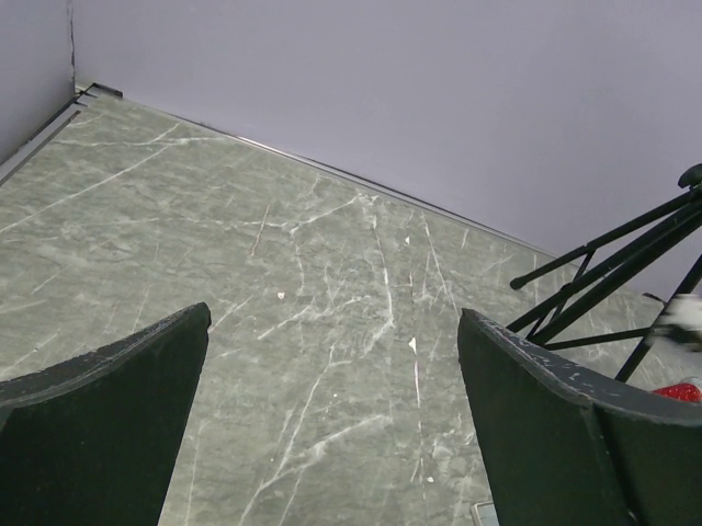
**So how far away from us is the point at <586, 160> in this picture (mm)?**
~707 millimetres.

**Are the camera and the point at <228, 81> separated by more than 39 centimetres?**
Yep.

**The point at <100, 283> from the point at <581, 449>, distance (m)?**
~0.469 metres.

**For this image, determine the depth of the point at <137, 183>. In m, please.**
~0.543 metres.

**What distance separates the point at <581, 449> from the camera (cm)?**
~6.9 centimetres.

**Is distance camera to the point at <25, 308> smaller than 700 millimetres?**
Yep.

